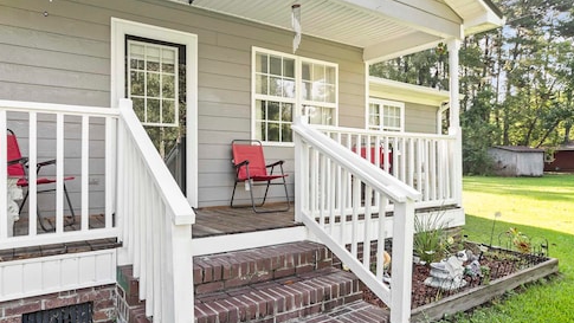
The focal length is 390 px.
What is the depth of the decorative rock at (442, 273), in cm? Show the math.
Edges: (424, 281), (466, 281)
Real span ≈ 35.8 cm
Span in the image = 466 - 424 = 42 px
Distance from the camera = focal length * real span / span in the image = 390 * 35.8 / 42 = 332.4 cm
